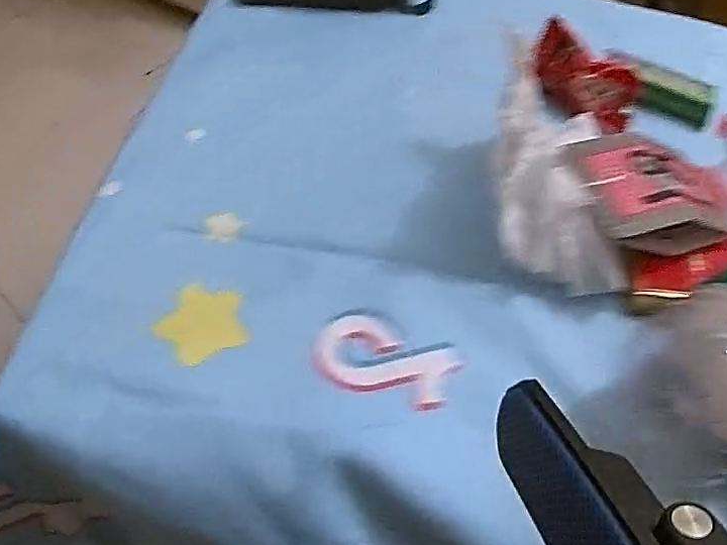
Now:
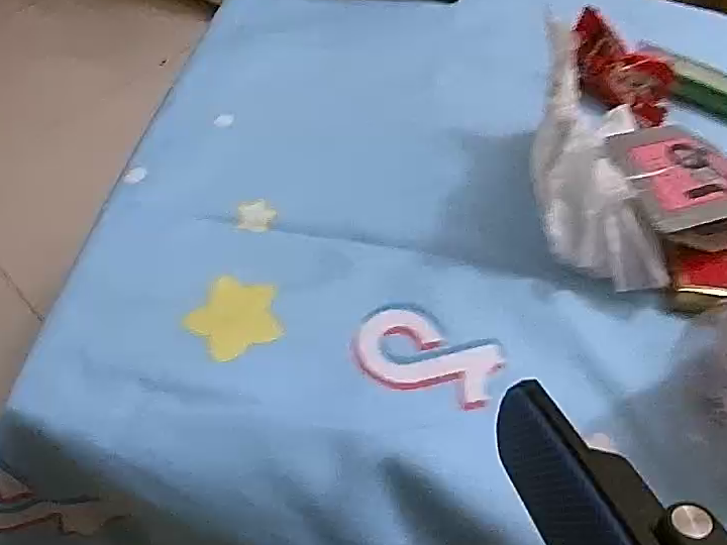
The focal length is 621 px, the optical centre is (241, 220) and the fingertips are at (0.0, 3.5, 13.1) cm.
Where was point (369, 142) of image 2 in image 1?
[333, 154]
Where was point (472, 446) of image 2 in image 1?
[428, 445]
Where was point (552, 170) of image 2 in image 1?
[506, 178]
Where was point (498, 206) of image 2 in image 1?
[457, 213]
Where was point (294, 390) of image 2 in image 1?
[256, 392]
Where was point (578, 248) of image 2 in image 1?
[532, 254]
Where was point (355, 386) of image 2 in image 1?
[315, 388]
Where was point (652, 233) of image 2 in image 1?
[607, 238]
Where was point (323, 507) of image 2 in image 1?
[282, 502]
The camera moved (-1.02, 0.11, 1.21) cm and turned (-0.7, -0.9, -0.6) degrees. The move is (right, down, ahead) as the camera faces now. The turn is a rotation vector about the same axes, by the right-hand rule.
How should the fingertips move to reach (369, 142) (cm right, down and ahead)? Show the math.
Same point in image 1: (333, 154)
Lens distortion: small
Corrected for the turn = (333, 154) rotated by (0.7, 0.9, 0.6) degrees = (344, 147)
Disparity in x = 344 - 369 = -25 px
Pixels from centre = 344 - 241 = 103 px
Depth = (focal length * move right - pixels from centre * move ahead) / disparity = (621 * (-1.02) - 103 * 1.21) / (-25) = (-633.42 - 124.63) / (-25) = -758.05 / (-25) = 30.3 cm
Right of the camera: about 6.4 cm
Down from the camera: about -3.9 cm
From the fingertips = (right, down, depth) - fingertips = (6.4, -3.9, 30.3) - (0.0, 3.5, 13.1) = (6.4, -7.4, 17.2) cm
If I closed now, would that point be between the fingertips? no
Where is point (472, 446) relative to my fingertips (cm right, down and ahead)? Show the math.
Same point in image 1: (428, 445)
Lens distortion: too large to triangulate
Depth by eye: about 18.6 cm
Right of the camera: about 7.6 cm
Down from the camera: about 7.5 cm
From the fingertips = (right, down, depth) - fingertips = (7.6, 7.5, 18.6) - (0.0, 3.5, 13.1) = (7.6, 4.0, 5.5) cm
If I closed now, would that point be between the fingertips? no
